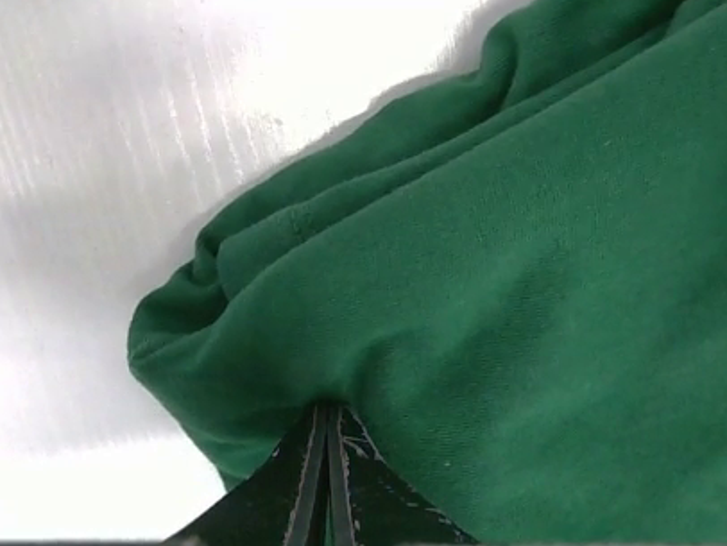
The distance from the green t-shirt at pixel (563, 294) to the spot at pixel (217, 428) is 0.073 meters.
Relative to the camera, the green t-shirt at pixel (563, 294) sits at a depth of 0.136 meters.
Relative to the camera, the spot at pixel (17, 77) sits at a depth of 0.134 meters.
